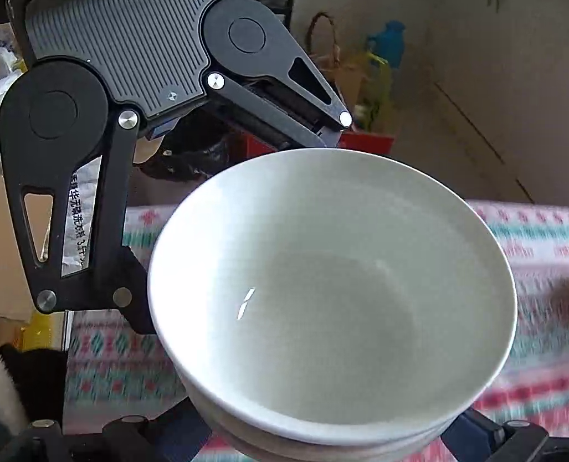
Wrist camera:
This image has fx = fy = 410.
Compute the depth of the spot at pixel <159, 192> in camera coordinates.
94.4 cm
Which is nearer in depth, the spot at pixel <461, 343> or the spot at pixel <244, 76>?
the spot at pixel <461, 343>
If I'm looking through this camera, how far away is the spot at pixel <453, 317>?
12.1 cm
Is the spot at pixel <491, 408> less than 38 cm from the camera?
yes
